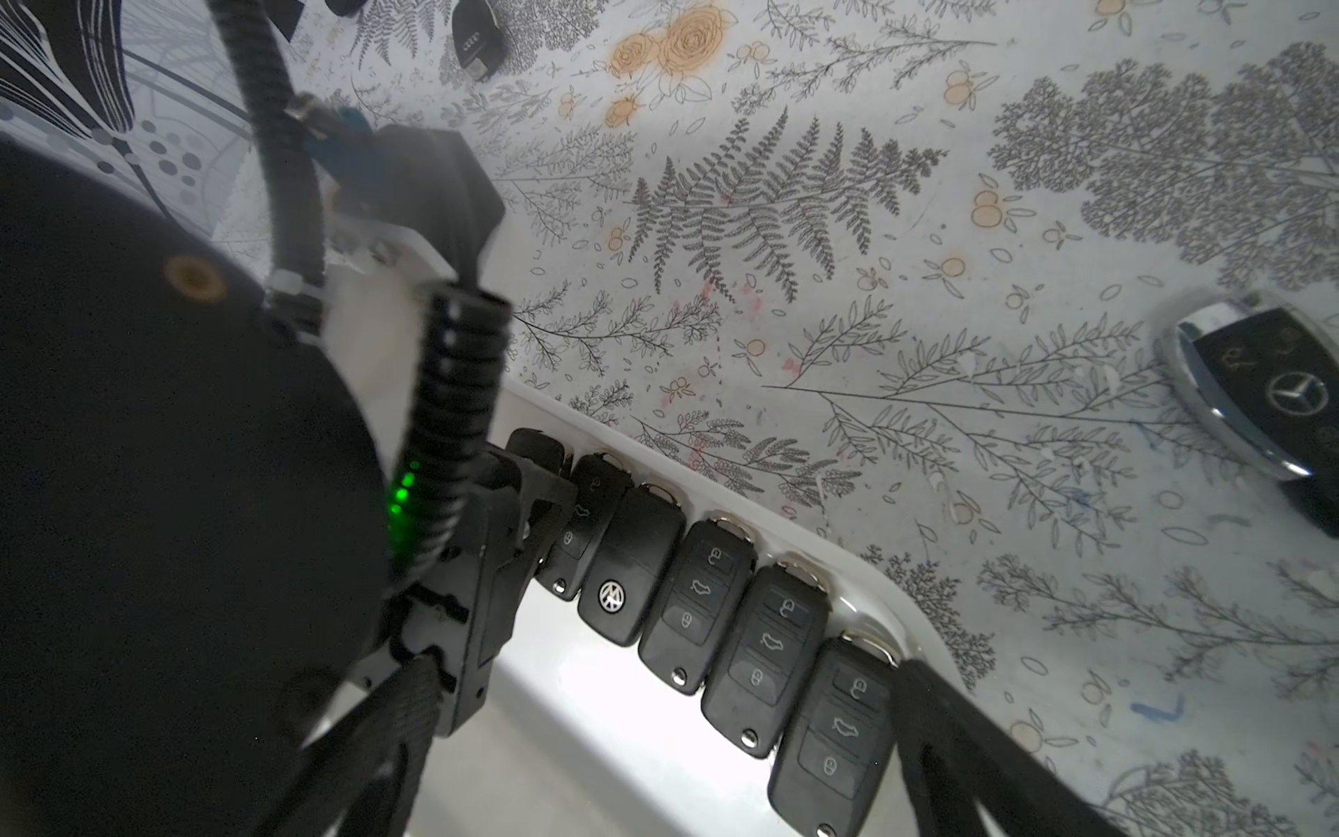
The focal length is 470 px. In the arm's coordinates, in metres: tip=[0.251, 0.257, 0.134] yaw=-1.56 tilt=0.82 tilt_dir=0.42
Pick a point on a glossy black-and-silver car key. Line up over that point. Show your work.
Glossy black-and-silver car key: pixel (774, 637)
Where the gripper would land: (765, 625)
Offset right in the picture ≈ 0.004 m
Offset up in the picture ≈ -0.004 m
Picture right, in the arm's axes = (cos(yaw), sin(yaw)) = (cos(-1.56), sin(-1.56)) = (0.011, -1.000)
Picture up, in the arm's axes = (-sin(yaw), cos(yaw)) = (1.000, 0.011)
Move = offset right * picture right + offset up * picture up = 0.004 * (0.011, -1.000) + (-0.004) * (1.000, 0.011) = (-0.004, -0.004) m
Goal = tip + move = (0.251, 0.257) + (-0.004, -0.004) = (0.247, 0.253) m
Length of the move = sqrt((-0.004)^2 + (-0.004)^2) = 0.006 m
Already lined up (within 0.02 m)? 0.006 < 0.02, so yes
